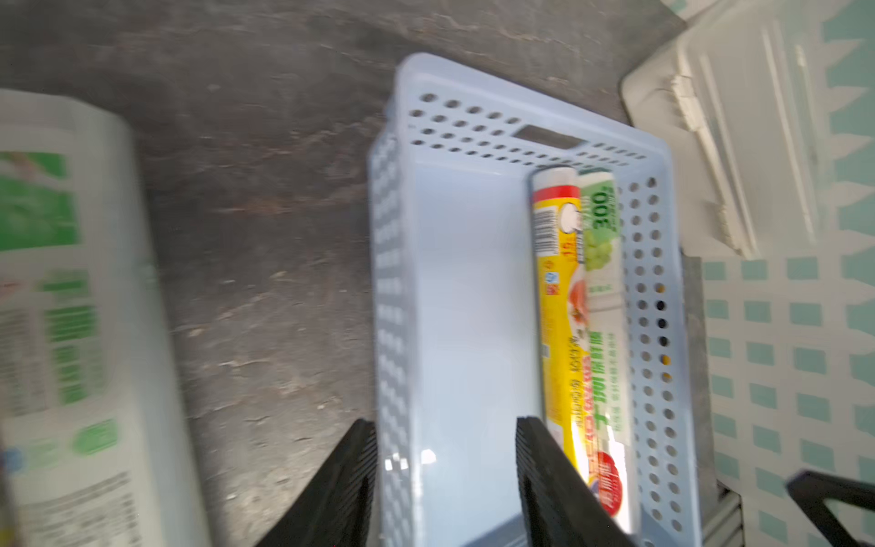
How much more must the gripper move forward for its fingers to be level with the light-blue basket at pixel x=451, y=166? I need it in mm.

188 mm.

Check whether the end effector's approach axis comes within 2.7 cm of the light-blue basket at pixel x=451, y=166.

No.

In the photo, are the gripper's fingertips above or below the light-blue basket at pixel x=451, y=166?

Below.

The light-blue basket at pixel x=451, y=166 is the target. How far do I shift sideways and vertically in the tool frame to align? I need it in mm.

9 mm to the right / 45 mm up.

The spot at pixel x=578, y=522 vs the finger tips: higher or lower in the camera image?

Lower.

